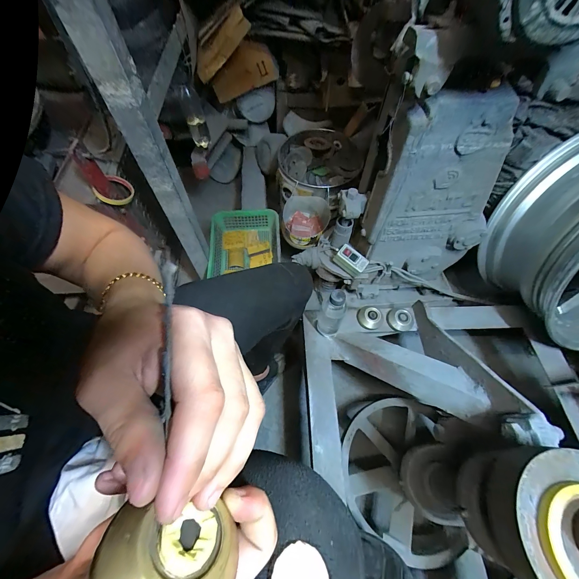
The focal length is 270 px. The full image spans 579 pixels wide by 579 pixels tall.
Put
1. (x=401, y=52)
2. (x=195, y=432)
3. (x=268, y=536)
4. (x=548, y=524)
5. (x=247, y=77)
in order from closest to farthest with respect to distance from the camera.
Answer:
(x=195, y=432), (x=268, y=536), (x=548, y=524), (x=401, y=52), (x=247, y=77)

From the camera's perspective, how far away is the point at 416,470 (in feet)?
1.598

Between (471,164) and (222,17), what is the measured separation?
656mm

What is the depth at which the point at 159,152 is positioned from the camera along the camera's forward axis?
1.569 ft

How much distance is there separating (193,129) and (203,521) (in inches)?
34.40

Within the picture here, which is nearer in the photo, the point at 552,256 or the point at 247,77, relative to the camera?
the point at 552,256

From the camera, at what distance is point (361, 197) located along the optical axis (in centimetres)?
59.8

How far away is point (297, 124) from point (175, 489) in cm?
109.5

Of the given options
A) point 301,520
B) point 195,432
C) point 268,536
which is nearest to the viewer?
point 195,432

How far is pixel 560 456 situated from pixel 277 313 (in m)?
0.399

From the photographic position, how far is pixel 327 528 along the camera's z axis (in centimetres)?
17.3

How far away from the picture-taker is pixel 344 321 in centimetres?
67.0

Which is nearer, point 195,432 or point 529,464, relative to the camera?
point 195,432

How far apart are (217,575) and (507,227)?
0.760m

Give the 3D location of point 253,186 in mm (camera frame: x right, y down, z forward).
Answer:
(-148, -419, 1076)

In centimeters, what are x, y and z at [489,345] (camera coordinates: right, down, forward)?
(72.8, 20.5, 96.6)

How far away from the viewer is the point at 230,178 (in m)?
1.139

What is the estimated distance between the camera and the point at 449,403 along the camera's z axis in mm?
477

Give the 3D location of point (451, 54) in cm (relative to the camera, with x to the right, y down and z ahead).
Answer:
(19.9, -28.8, 32.5)

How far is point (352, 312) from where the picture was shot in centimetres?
68.0

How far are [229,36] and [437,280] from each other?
2.821 ft

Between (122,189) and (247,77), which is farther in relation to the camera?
(247,77)

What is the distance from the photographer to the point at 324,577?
0.517ft
